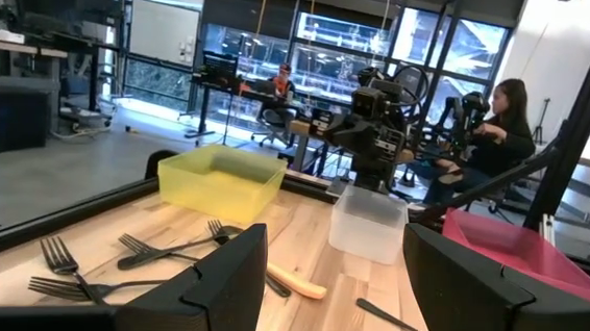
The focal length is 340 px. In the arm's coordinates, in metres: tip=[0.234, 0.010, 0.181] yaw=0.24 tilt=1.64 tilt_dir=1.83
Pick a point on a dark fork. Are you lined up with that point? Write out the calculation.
Dark fork: at (64, 265)
Spot straight below the gripper: below the picture
Error right in the picture ≈ -0.233 m
Error up in the picture ≈ 0.223 m
Picture right, in the arm's axes = (cos(yaw), sin(yaw)) = (cos(0.24), sin(0.24)) = (0.971, 0.238)
Picture up, in the arm's axes = (-sin(yaw), cos(yaw)) = (-0.238, 0.971)
Move = error right × picture right + error up × picture up = -0.233 × (0.971, 0.238) + 0.223 × (-0.238, 0.971) = (-0.279, 0.161) m
New position = tip + move = (0.234, 0.010) + (-0.279, 0.161) = (-0.045, 0.171) m
Length of the move = √((-0.279)² + 0.161²) = 0.322 m
Lined up (within 0.02 m)? 0.322 ≥ 0.02, so no
